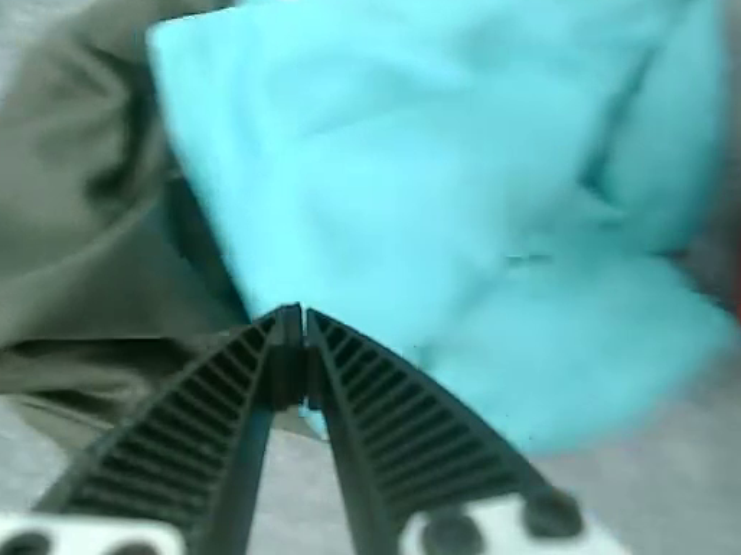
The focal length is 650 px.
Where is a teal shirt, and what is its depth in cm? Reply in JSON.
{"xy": [449, 129], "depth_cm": 19.6}
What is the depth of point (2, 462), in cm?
27.7
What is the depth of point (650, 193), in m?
0.206
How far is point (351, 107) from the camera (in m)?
0.201
